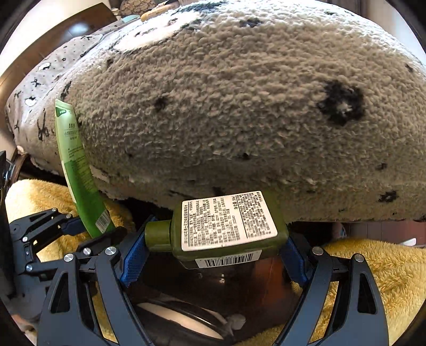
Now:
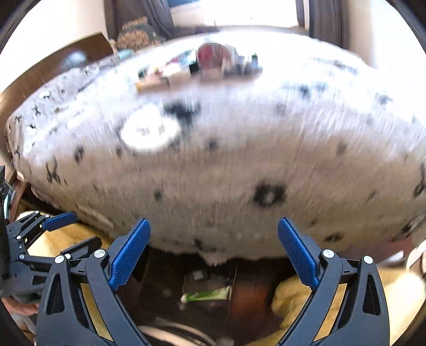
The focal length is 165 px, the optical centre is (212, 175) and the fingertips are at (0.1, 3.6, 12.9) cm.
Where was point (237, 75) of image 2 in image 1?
out of view
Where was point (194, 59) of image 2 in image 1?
out of view
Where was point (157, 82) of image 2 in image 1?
[167, 7]
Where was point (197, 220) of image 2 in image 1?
[226, 145]
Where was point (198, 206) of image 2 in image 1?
[229, 112]
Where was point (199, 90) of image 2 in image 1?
out of view
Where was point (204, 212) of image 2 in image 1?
[239, 127]
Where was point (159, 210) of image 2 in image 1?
[161, 132]
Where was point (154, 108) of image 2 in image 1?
[162, 16]
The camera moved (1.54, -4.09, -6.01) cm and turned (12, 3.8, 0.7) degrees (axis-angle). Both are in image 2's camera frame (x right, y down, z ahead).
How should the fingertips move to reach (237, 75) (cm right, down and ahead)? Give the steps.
Same point in image 1: out of view, so can't triangulate
Depth ≈ 19.5 cm
Right of the camera ≈ 3.4 cm
Down from the camera ≈ -13.8 cm
Offset = (right, down, depth) − fingertips = (3.4, -13.8, 19.5) − (0.1, 3.6, 12.9) = (3.3, -17.4, 6.6) cm
Between the fingers? no
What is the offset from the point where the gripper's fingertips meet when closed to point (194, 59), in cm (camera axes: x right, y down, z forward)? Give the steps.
Same point in image 1: out of view, so can't triangulate
Depth ≈ 23.5 cm
Right of the camera ≈ -3.1 cm
Down from the camera ≈ -20.2 cm
Offset = (right, down, depth) − fingertips = (-3.1, -20.2, 23.5) − (0.1, 3.6, 12.9) = (-3.2, -23.8, 10.6) cm
Between the fingers? no
